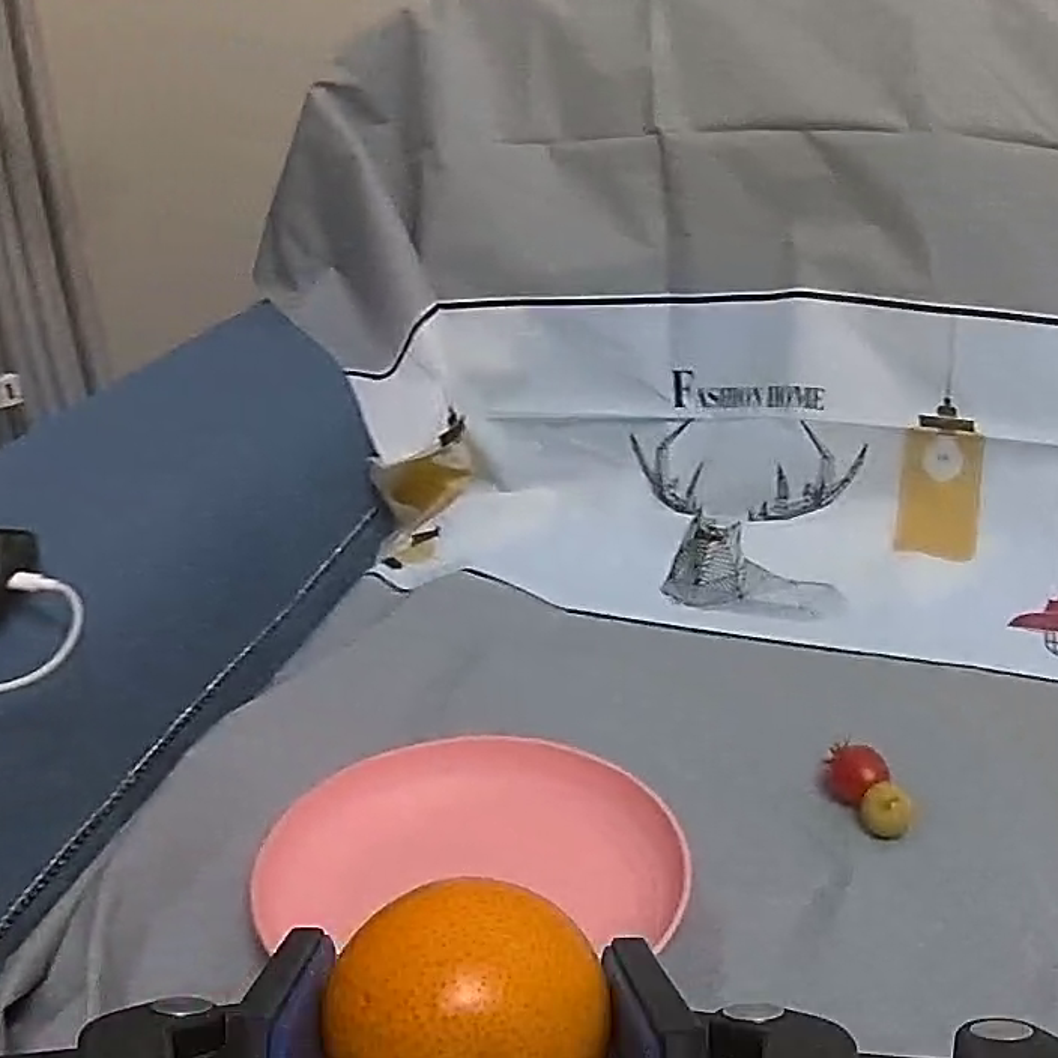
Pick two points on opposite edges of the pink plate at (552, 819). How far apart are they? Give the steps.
Physical size ≈ 19.9 cm
Edges: (263, 843), (685, 841)
Apparent size = sqrt((685 - 263)^2 + (843 - 841)^2) = 422 px
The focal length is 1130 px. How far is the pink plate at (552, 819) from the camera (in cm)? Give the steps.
Depth = focal length * physical size / apparent size = 1130 * 19.9 / 422 = 53.3 cm
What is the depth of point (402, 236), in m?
0.80
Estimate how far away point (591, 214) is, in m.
0.78
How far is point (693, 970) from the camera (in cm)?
47.2
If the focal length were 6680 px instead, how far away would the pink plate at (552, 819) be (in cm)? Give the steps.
Depth = focal length * physical size / apparent size = 6680 * 19.9 / 422 = 315.0 cm
